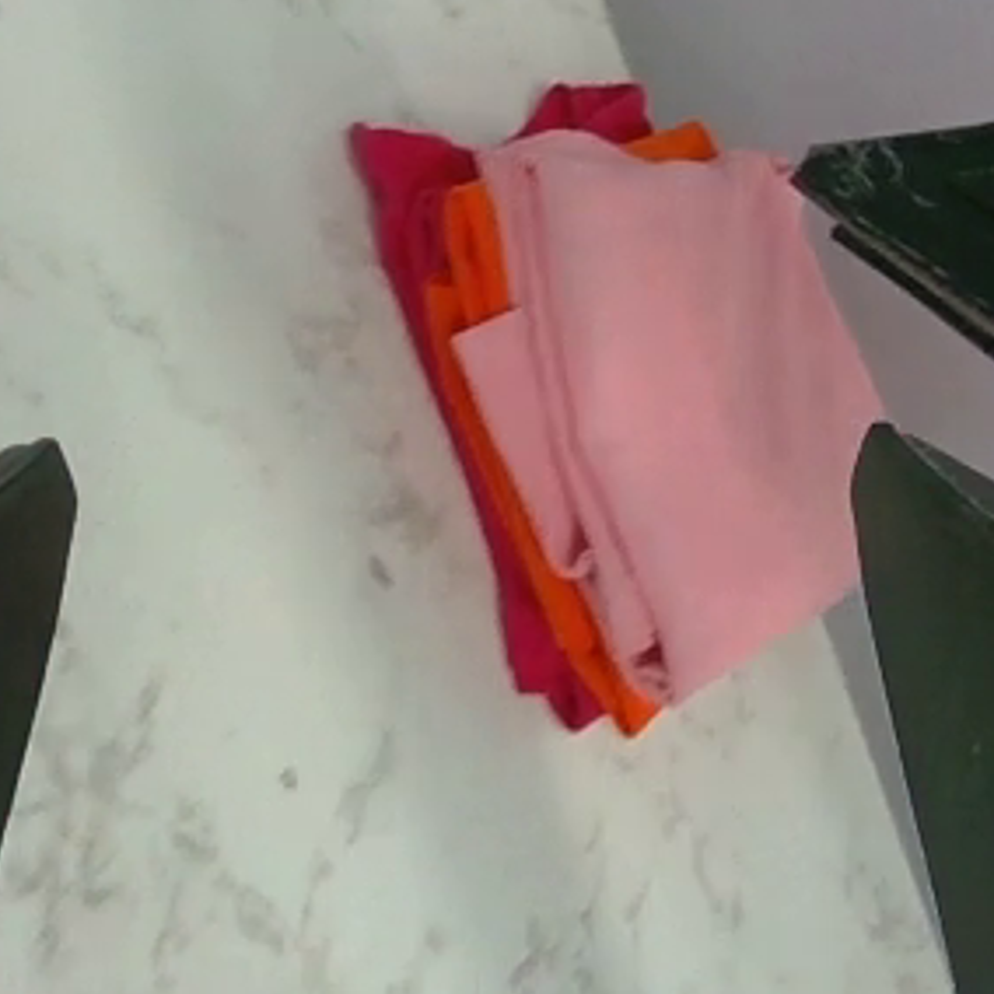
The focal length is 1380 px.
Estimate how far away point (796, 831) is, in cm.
61.2
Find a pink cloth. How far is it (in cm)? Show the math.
Pixel: (680, 404)
Edge pixels: (577, 136), (768, 643)
Size in the image = √((768 − 577)² + (643 − 136)²) = 542 px
Physical size ≈ 21.0 cm
Distance from the camera = focal length × physical size ÷ size in the image = 1380 × 21.0 ÷ 542 = 53.5 cm
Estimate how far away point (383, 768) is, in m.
0.45
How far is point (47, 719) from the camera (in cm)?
37.2
